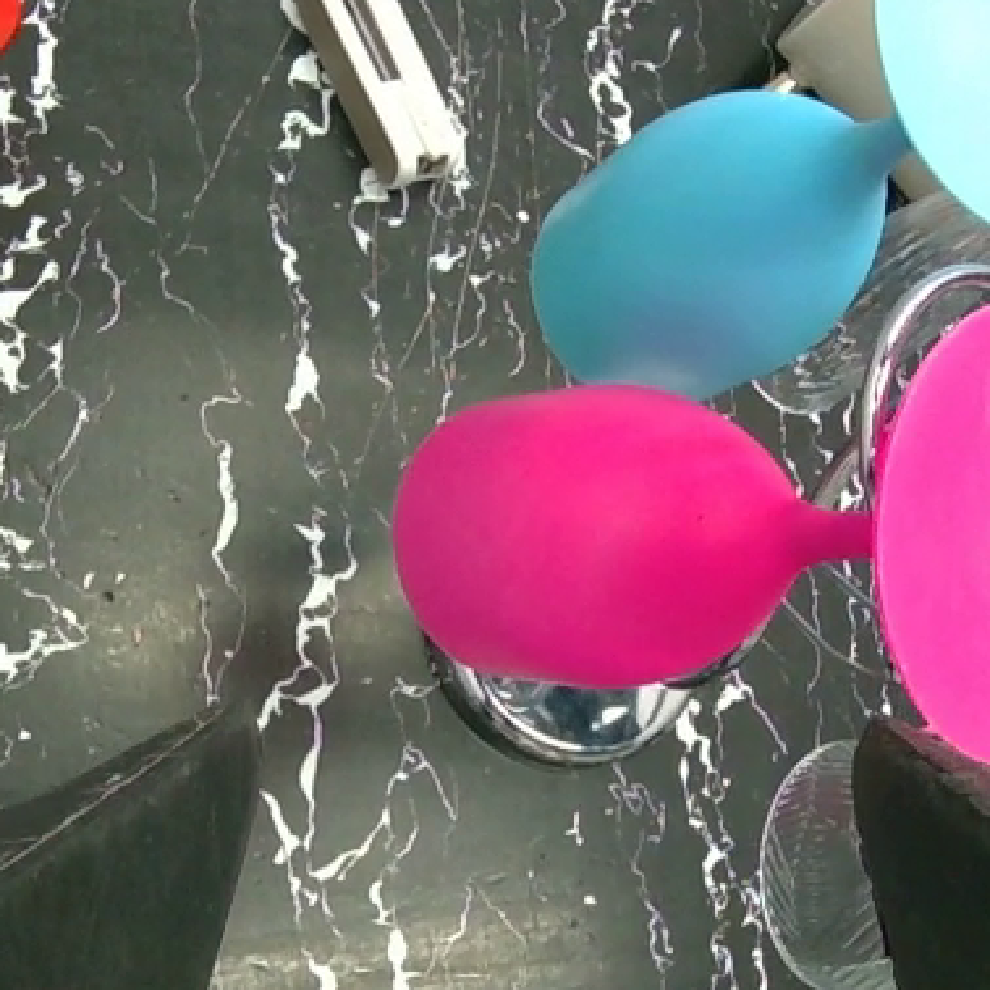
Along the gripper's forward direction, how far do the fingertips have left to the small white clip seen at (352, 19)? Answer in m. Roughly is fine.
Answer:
roughly 0.43 m
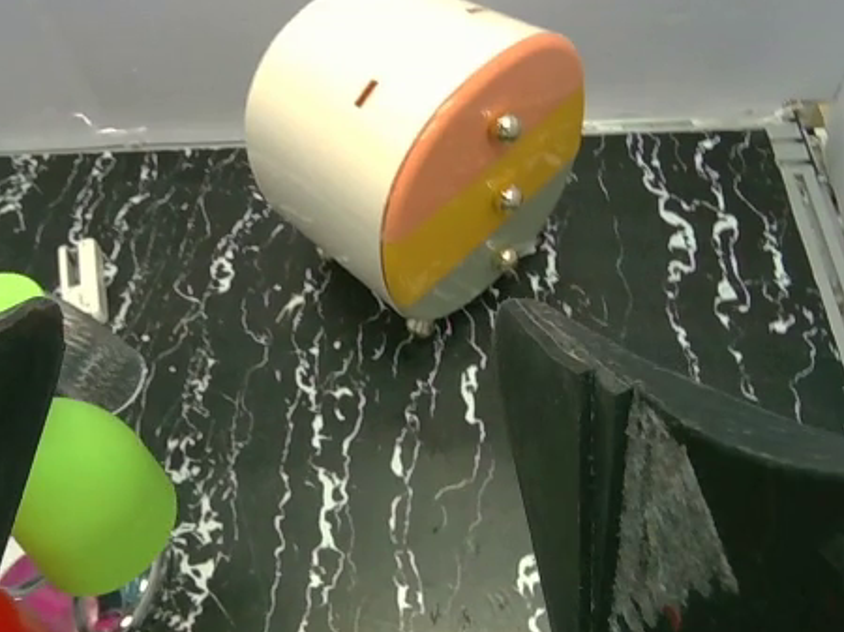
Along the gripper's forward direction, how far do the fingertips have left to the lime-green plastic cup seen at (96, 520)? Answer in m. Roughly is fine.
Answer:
roughly 0.04 m
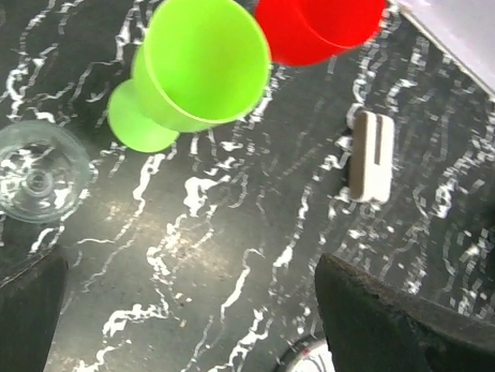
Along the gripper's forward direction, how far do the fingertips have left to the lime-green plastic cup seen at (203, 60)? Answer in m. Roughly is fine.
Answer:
roughly 0.20 m
